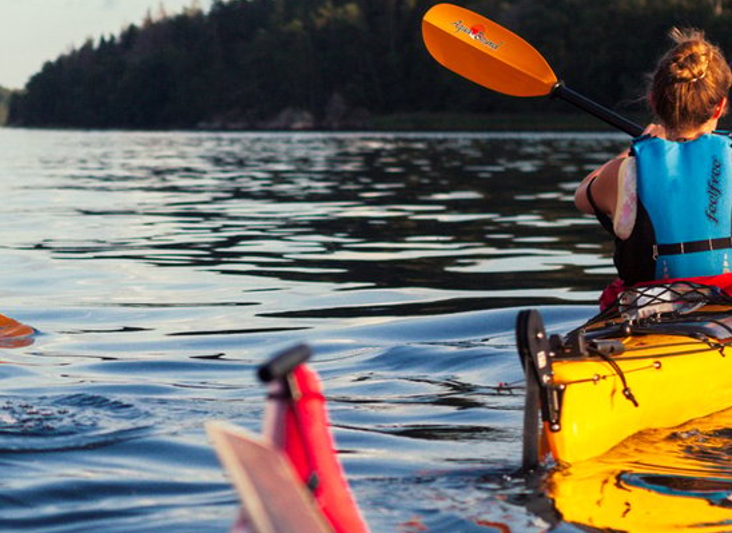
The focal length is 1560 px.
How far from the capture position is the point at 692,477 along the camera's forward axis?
215 inches

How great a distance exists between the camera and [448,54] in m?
8.70

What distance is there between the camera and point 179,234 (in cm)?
1651

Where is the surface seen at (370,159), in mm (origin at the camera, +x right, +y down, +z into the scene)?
(83, -2554, 37988)

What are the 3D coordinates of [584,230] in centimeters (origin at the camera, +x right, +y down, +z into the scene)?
(228, -37, 1694)

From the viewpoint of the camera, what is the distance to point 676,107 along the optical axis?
6666mm

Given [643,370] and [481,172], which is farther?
[481,172]

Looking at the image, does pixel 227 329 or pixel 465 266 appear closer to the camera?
pixel 227 329

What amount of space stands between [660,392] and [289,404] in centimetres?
368

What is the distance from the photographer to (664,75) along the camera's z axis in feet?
21.8

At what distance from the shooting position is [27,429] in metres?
6.00

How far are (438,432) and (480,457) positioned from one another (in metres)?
0.57

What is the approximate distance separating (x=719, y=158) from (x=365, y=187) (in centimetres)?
1879

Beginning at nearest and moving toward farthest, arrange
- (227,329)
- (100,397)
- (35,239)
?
(100,397) < (227,329) < (35,239)

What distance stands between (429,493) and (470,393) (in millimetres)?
2199

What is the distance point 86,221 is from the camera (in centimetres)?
1884

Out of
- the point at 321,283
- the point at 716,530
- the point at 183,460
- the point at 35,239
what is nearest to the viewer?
the point at 716,530

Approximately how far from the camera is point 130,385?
7.31 meters

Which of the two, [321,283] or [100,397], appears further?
[321,283]

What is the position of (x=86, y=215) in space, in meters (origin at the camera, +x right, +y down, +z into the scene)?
(-3.58, -0.66, 19.80)

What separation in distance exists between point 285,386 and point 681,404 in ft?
12.9

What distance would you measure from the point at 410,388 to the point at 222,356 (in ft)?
4.28

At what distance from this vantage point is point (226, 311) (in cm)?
1026
